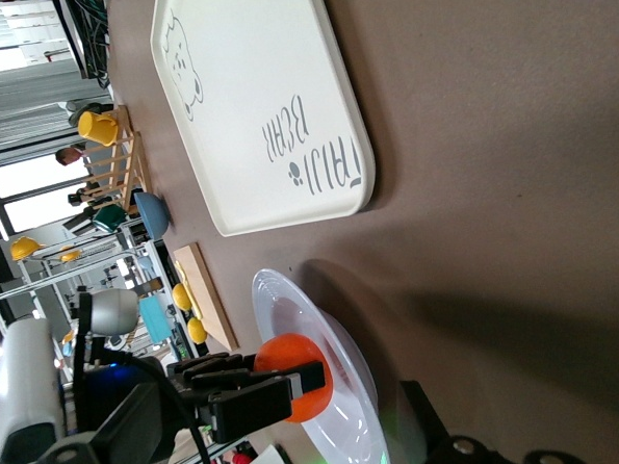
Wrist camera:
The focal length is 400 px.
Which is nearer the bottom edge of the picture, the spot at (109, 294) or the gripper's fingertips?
The gripper's fingertips
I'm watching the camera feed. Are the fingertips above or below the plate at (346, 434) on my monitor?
Above
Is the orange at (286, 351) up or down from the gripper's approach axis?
Down
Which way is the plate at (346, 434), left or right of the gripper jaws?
Right
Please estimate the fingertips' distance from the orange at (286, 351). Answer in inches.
7.5 in
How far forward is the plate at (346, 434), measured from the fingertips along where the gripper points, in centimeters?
19.6 cm
